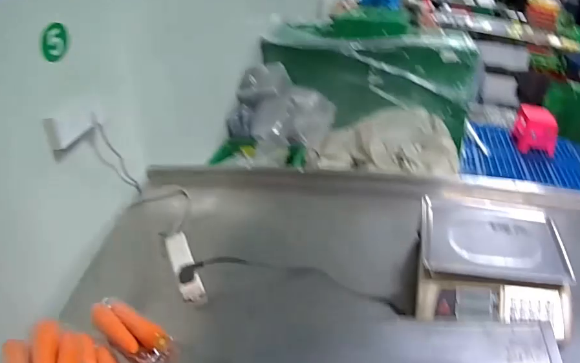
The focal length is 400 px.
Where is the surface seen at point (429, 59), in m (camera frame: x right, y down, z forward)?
(0.704, -0.677, 1.970)

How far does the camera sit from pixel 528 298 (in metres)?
0.664

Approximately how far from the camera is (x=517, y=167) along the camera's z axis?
2334 mm

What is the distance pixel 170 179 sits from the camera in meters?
1.218

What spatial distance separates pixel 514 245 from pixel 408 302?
0.269m

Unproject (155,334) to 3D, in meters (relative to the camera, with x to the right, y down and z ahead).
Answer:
(-0.283, 0.289, 0.731)

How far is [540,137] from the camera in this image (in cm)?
244.9

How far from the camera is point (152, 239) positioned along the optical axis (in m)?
1.000

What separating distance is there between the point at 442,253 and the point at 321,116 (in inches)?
53.82

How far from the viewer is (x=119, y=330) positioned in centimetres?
73.6

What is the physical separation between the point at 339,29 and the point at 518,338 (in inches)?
79.71

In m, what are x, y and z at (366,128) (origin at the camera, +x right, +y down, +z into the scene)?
(0.378, -0.271, 1.982)

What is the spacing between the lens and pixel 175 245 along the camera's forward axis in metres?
0.955

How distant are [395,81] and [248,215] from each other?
4.957 feet

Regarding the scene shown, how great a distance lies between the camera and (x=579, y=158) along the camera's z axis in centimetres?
250.1

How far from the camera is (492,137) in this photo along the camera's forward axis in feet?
8.259
